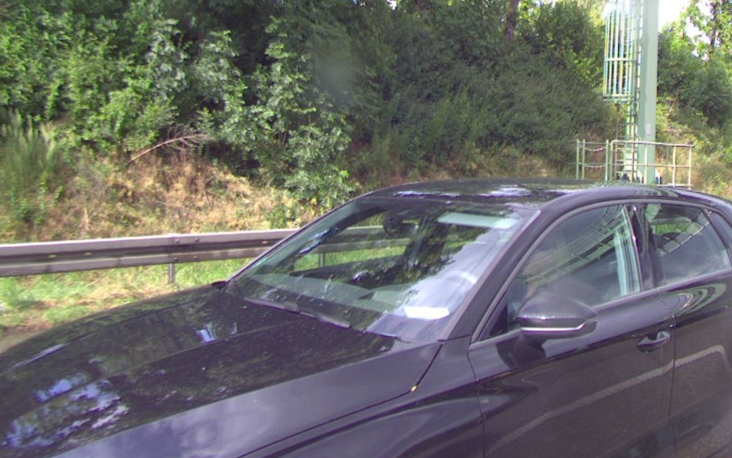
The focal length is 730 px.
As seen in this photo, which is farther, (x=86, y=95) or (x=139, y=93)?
(x=139, y=93)

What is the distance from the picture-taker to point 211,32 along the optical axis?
11938 millimetres

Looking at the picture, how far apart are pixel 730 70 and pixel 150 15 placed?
73.5ft

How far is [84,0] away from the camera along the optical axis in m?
12.7

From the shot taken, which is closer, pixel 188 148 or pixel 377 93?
pixel 188 148

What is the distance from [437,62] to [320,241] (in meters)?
15.3

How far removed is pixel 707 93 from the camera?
25.0 meters

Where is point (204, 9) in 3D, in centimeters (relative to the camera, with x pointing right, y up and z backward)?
(-296, 388, -1342)

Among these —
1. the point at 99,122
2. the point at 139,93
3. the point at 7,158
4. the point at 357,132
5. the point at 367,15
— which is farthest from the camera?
the point at 367,15

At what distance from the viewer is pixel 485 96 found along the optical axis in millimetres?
17864

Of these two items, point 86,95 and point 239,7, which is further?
point 239,7

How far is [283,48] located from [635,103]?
889cm

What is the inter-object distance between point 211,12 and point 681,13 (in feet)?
121

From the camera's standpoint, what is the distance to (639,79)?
17.0 metres

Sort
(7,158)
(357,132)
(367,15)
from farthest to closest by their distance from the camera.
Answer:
(367,15) → (357,132) → (7,158)

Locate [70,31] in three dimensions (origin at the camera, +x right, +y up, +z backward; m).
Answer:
(-4.83, 3.13, -12.19)

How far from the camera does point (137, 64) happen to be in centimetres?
1264

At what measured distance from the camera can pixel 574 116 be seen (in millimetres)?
20250

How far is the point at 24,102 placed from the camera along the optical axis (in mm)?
11325

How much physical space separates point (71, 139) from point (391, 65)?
27.4 feet

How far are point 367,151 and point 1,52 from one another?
6.60 metres

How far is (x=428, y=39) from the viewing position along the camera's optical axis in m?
18.8

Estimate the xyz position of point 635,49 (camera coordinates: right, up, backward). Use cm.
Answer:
(634, 405, -1663)
